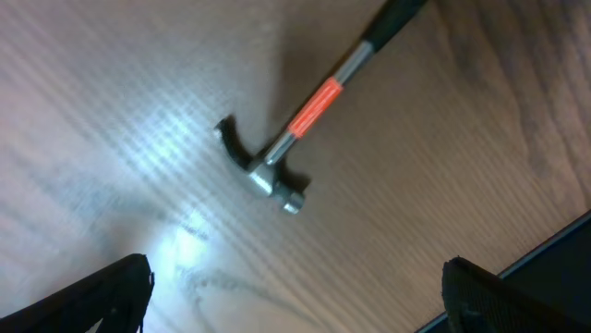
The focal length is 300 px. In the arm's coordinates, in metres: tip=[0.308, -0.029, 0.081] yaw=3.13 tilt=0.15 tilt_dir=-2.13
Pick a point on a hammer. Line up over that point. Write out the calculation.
Hammer: pixel (261, 177)
Spot straight below the gripper: (284, 173)
Gap right in the image ≈ -0.013 m
Gap up in the image ≈ 0.003 m
Image right, in the arm's axes = (cos(yaw), sin(yaw)) = (cos(3.13), sin(3.13)) = (-1.000, 0.012)
Image up, in the arm's axes = (-sin(yaw), cos(yaw)) = (-0.012, -1.000)
Move = gap right × image right + gap up × image up = -0.013 × (-1.000, 0.012) + 0.003 × (-0.012, -1.000) = (0.013, -0.003) m
New position = tip + move = (0.308, -0.029) + (0.013, -0.003) = (0.321, -0.032) m
Distance to move = √(0.013² + (-0.003)²) = 0.013 m
Already lined up (within 0.02 m)? 0.013 < 0.02, so yes
